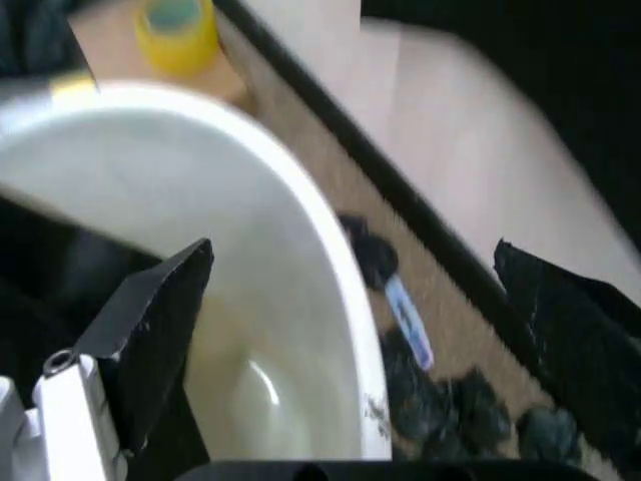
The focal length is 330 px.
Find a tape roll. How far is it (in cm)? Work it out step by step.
Location: (192, 42)
Endpoints: (138, 38), (216, 38)
Span in pixels = 216 - 138 = 78 px
True span ≈ 11.4 cm
Distance = focal length × true span / span in pixels = 330 × 11.4 / 78 = 48.2 cm
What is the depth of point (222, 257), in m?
0.236
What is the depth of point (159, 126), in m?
0.187
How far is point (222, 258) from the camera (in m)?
0.237
